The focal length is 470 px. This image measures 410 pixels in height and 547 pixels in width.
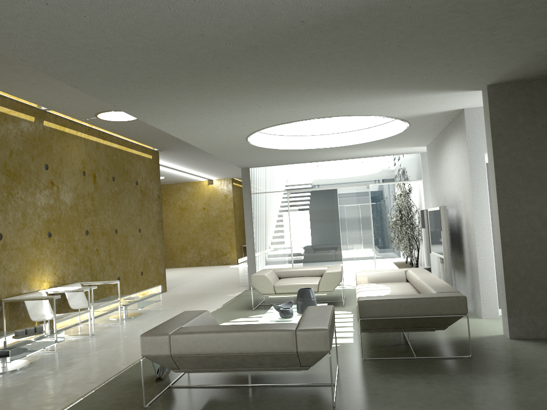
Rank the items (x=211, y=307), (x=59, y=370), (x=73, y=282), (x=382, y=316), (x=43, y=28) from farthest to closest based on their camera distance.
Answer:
(x=211, y=307), (x=73, y=282), (x=59, y=370), (x=382, y=316), (x=43, y=28)

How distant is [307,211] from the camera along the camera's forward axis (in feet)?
33.9

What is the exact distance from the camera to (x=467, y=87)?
5130mm

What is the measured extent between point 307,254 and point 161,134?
3.98 m

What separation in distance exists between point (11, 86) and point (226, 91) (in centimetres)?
306

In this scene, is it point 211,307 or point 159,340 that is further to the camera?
point 211,307

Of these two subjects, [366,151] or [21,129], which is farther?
[366,151]

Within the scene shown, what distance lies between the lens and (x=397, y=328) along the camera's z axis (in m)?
4.68

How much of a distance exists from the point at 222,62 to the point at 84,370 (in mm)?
3393

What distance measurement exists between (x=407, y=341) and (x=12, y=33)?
4.54 m

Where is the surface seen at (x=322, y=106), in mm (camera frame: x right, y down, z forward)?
(576, -1149, 5520)

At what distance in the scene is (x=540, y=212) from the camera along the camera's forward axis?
16.3ft

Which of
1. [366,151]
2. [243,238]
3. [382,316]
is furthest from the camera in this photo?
[243,238]

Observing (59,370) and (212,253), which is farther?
(212,253)

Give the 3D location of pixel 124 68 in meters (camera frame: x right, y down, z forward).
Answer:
(-1.20, -1.11, 3.82)

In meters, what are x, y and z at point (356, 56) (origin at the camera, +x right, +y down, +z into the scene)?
(0.68, -1.23, 3.93)

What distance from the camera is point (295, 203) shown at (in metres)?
10.4

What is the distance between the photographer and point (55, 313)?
5788 mm

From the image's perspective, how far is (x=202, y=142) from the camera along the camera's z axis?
23.9 ft

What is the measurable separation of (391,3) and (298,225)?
757 cm

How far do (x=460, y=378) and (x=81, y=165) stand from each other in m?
6.60

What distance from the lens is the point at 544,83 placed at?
197 inches

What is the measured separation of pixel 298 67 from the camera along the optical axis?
4095 mm
